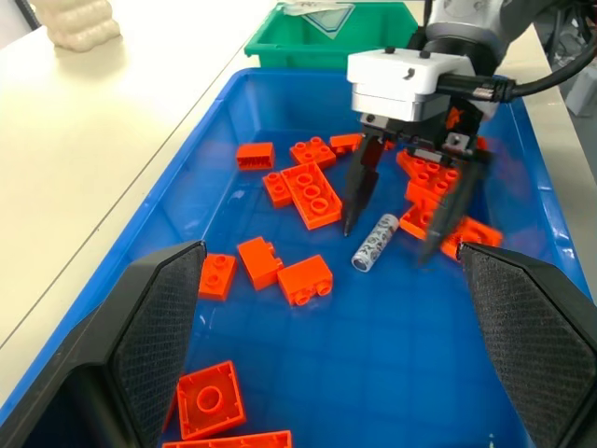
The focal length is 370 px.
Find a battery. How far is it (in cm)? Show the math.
Pixel: (375, 242)
Edges: (356, 269), (395, 215)
Apparent span = sqrt((395 - 356)^2 + (269 - 215)^2) = 67 px
Real span: about 4.6 cm
Depth = focal length * real span / apparent span = 370 * 4.6 / 67 = 25.4 cm
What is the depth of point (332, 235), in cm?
25.5
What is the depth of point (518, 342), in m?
0.074
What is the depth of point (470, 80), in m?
0.165
